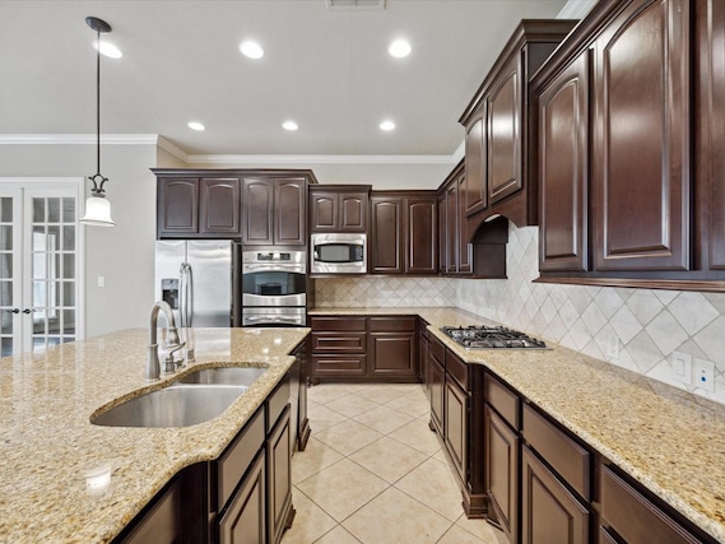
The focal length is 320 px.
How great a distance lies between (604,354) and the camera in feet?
5.29

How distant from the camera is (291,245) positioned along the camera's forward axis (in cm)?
371

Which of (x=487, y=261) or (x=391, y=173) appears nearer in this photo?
(x=487, y=261)

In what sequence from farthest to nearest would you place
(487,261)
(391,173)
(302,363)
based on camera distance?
(391,173)
(487,261)
(302,363)

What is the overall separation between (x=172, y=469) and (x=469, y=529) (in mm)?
1647

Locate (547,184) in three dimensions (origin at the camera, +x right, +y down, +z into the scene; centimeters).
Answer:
(84, -40, 146)

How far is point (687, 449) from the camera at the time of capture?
2.70 ft

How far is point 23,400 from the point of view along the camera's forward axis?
3.51 feet

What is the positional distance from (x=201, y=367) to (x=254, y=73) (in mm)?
2277

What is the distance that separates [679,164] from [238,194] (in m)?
3.65

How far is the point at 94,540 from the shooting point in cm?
50

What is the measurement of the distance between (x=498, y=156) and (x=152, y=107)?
3.22 m

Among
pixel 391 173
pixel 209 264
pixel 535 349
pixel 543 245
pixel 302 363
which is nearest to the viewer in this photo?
pixel 543 245

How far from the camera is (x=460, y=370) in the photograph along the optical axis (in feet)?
6.12

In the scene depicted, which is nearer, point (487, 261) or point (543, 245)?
point (543, 245)

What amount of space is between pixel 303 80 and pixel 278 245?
172 centimetres

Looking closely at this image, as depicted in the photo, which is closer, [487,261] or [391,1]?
[391,1]

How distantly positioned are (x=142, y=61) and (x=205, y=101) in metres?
0.59

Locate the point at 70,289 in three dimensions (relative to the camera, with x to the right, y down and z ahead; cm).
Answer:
(-344, 21, 376)

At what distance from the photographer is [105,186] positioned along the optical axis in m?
3.76

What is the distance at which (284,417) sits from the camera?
1.58 meters

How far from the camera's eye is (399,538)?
162 centimetres

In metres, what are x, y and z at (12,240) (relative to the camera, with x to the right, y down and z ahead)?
(-4.08, -0.37, 3.71)
